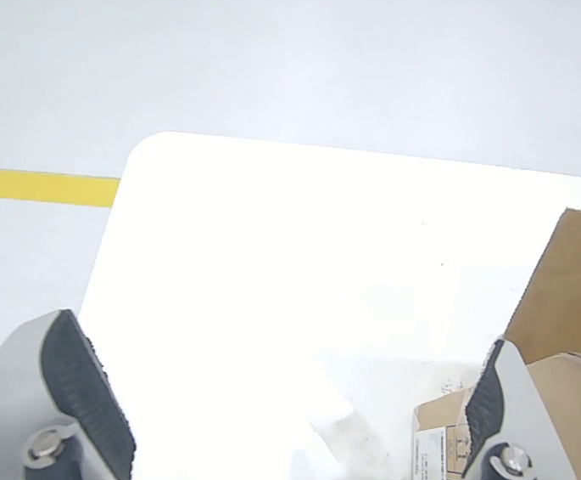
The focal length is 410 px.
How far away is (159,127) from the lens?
4.457 feet

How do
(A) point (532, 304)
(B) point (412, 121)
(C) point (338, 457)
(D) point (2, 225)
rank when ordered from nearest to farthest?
(A) point (532, 304), (C) point (338, 457), (D) point (2, 225), (B) point (412, 121)

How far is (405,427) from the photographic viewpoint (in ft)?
1.232

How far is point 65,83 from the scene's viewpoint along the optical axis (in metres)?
1.448

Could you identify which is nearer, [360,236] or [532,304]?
[532,304]

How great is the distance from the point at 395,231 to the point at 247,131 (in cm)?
96.4

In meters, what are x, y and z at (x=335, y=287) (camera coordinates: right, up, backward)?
(0.050, -0.052, -0.448)

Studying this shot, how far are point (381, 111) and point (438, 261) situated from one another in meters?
1.029

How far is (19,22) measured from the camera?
1590 millimetres

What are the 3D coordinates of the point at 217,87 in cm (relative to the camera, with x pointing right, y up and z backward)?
(-23.8, 49.1, -143.5)

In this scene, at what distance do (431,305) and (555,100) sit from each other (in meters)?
1.335

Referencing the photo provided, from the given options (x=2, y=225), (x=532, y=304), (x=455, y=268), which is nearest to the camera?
(x=532, y=304)

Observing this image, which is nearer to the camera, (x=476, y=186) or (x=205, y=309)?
(x=205, y=309)

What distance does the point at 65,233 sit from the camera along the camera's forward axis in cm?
118.1

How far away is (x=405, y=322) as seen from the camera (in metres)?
0.428

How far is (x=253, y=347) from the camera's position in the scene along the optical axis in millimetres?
416

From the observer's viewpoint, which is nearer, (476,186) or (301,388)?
(301,388)

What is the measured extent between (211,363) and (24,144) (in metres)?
1.270

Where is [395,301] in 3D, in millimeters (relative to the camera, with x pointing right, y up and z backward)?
(115, -66, -439)

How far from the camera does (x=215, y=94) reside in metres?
1.421

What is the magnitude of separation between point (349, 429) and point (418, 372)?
3.69 inches

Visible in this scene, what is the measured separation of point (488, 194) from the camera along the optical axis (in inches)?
19.71

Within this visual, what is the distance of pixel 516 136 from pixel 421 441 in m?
1.280
